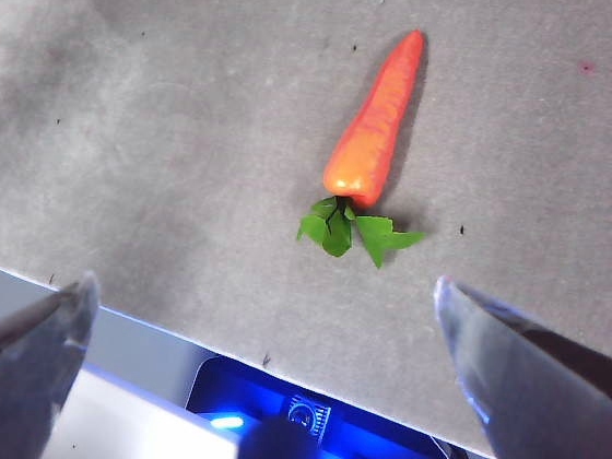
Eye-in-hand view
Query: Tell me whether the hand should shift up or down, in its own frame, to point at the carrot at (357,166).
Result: Down
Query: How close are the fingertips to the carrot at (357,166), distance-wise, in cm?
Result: Approx. 20.3 cm
